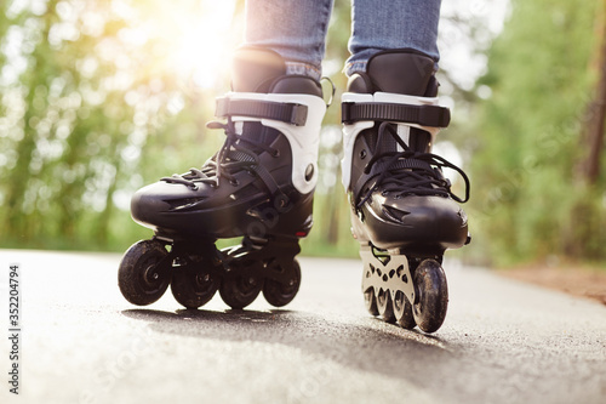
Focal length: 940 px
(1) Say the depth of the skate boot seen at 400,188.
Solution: 1.032 metres
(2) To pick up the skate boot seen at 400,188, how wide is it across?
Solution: 0.136 metres
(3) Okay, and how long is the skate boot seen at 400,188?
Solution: 0.314 metres
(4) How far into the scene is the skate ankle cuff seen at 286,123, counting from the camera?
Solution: 1.135 metres
